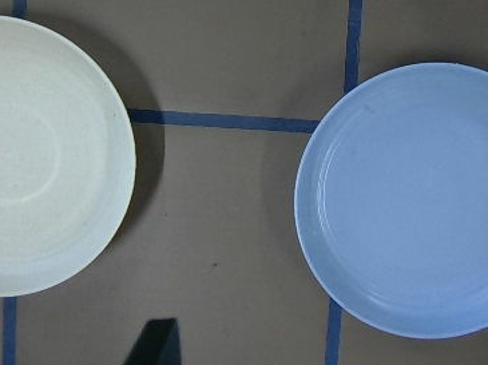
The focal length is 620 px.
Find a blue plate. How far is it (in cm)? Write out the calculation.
Pixel: (433, 179)
Endpoints: (433, 63), (433, 337)
Span in the image = 337 - 63 = 274 px
Real span ≈ 20.3 cm
Depth = focal length * real span / span in the image = 620 * 20.3 / 274 = 45.9 cm
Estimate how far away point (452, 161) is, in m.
0.466
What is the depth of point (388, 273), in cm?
47.1
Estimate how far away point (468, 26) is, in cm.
46.1
